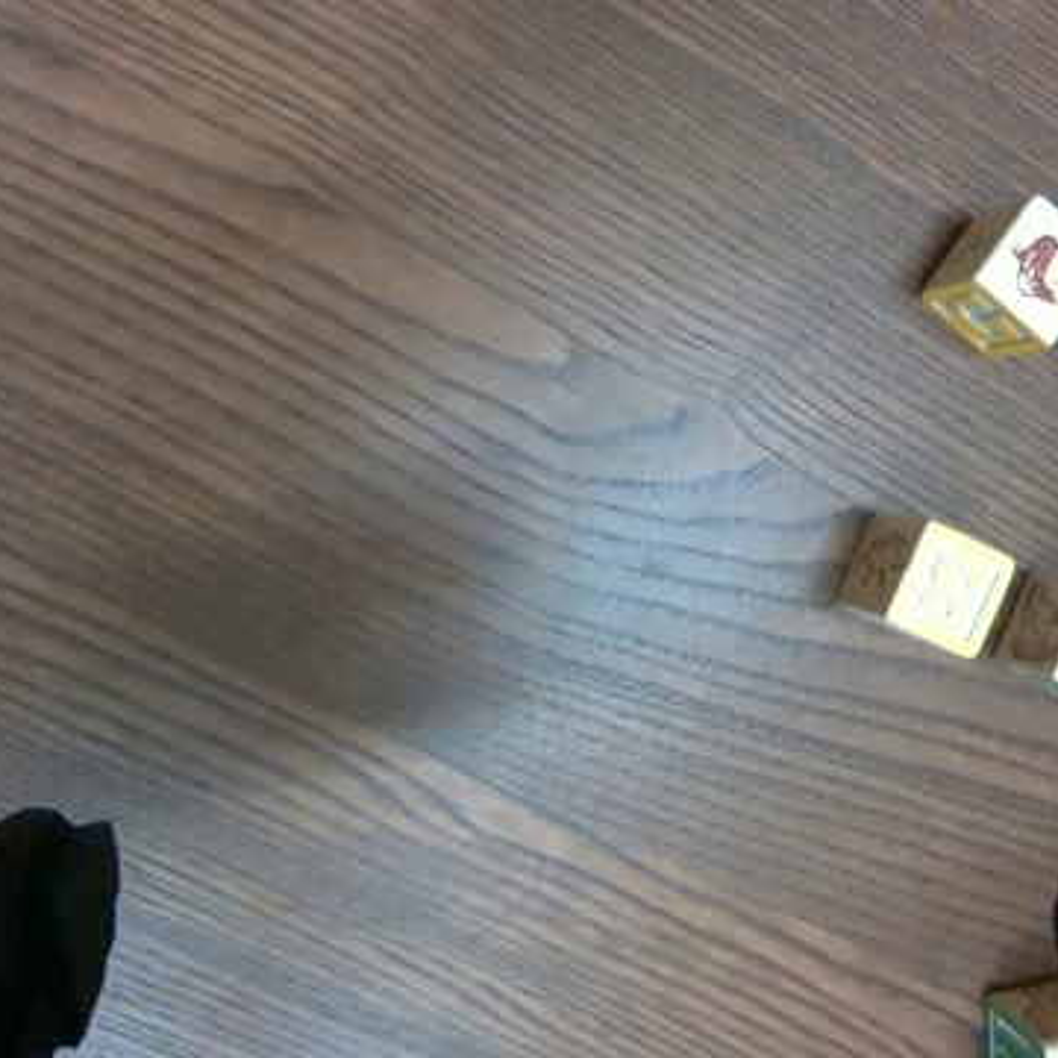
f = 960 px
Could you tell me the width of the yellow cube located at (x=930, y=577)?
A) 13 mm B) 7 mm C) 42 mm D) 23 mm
C
